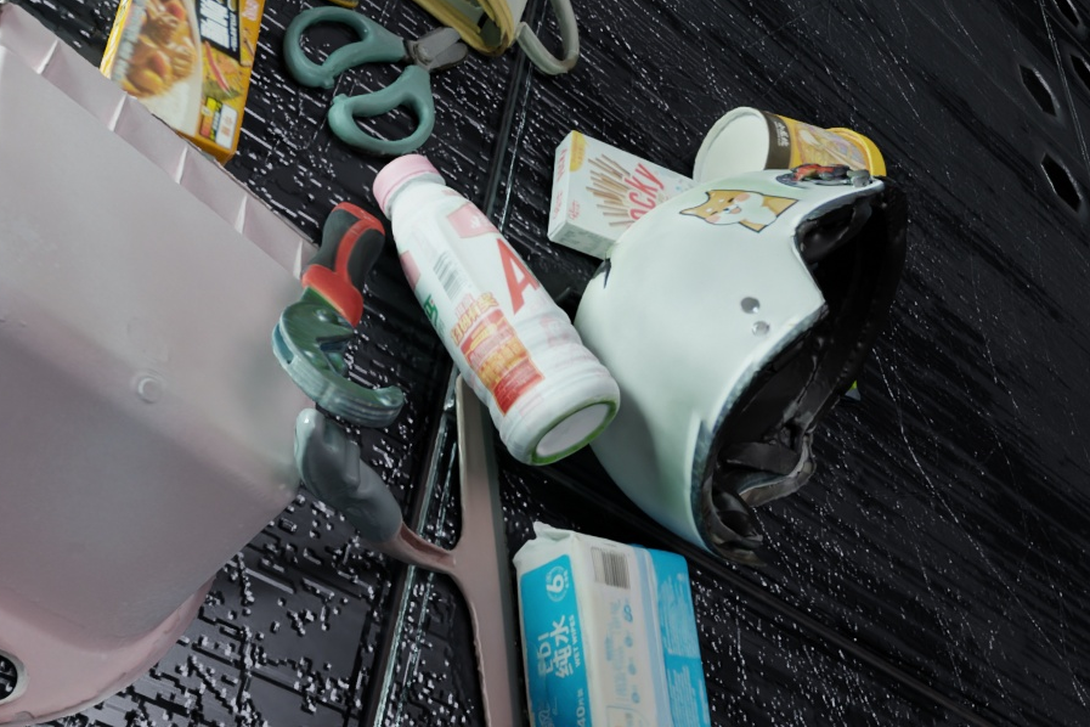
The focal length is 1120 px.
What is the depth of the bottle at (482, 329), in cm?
62.9
